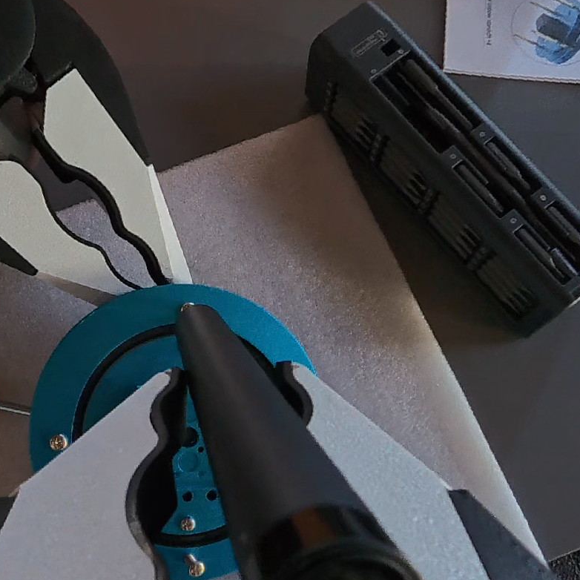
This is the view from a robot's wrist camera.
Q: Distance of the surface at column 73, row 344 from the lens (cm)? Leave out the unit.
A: 22.0
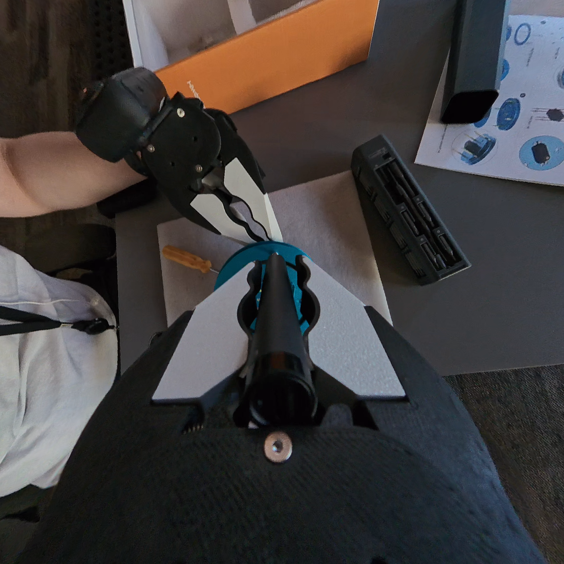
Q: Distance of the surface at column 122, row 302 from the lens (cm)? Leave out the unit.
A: 33.7
